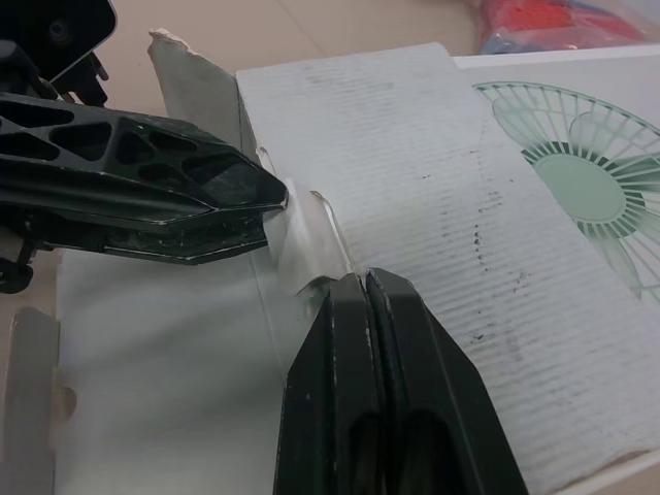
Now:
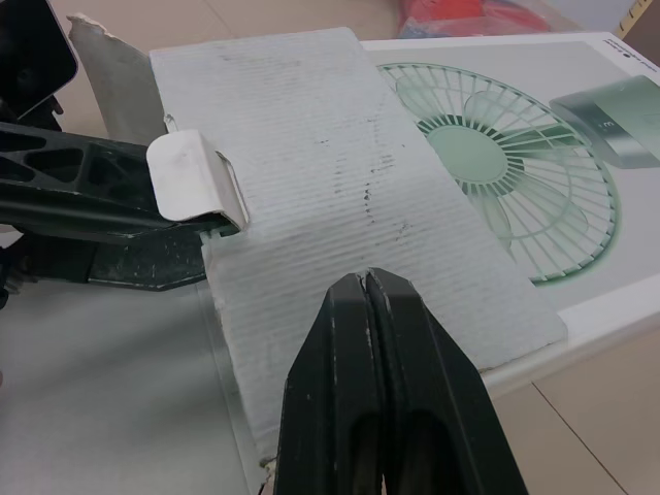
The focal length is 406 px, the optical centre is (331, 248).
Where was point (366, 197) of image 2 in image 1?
[476, 241]
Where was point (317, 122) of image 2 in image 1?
[415, 153]
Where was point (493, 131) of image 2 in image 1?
[604, 160]
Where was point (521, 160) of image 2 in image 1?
[640, 194]
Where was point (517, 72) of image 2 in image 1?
[623, 89]
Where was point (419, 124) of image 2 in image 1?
[523, 153]
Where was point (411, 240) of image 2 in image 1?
[532, 292]
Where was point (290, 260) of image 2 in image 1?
hidden
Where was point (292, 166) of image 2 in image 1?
[395, 205]
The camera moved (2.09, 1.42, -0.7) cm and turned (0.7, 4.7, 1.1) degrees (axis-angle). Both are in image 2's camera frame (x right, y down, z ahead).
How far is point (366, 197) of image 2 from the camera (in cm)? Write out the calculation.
Same point in image 1: (476, 241)
Lens distortion: small
Corrected for the turn = (476, 241) rotated by (-0.7, -4.7, -1.1) degrees = (439, 244)
Shift in x = 439 − 366 = 73 px
Pixels from centre = 439 − 331 = 108 px
Depth = (focal length × move right − pixels from centre × move ahead) / shift = (406 × 2.09 − 108 × (-0.7)) / 73 = (848.54 − (-75.6)) / 73 = 924.14 / 73 = 12.7 cm
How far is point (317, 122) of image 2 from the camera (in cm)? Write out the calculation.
Same point in image 1: (415, 153)
Lens distortion: small
Corrected for the turn = (415, 153) rotated by (-0.7, -4.7, -1.1) degrees = (379, 158)
Shift in x = 379 − 317 = 62 px
Pixels from centre = 379 − 331 = 48 px
Depth = (focal length × move right − pixels from centre × move ahead) / shift = (406 × 2.09 − 48 × (-0.7)) / 62 = (848.54 − (-33.6)) / 62 = 882.14 / 62 = 14.2 cm
